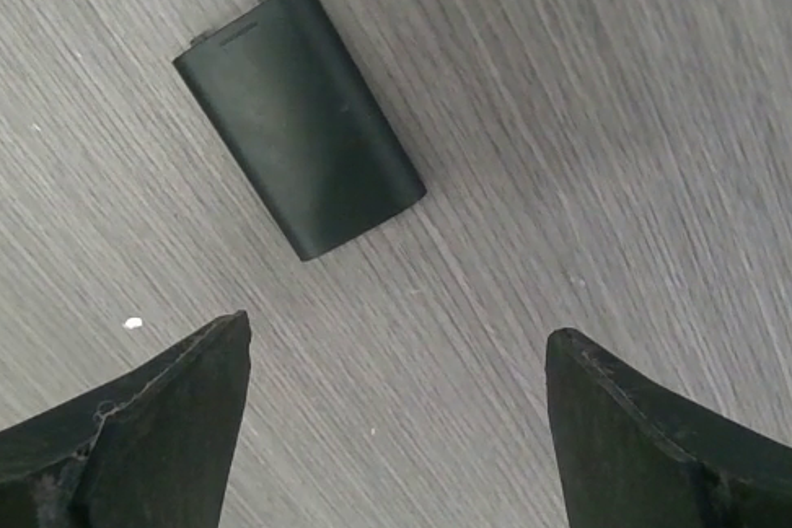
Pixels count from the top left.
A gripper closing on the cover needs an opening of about 38 millimetres.
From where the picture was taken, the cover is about 177 millimetres away.
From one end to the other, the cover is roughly 62 millimetres.
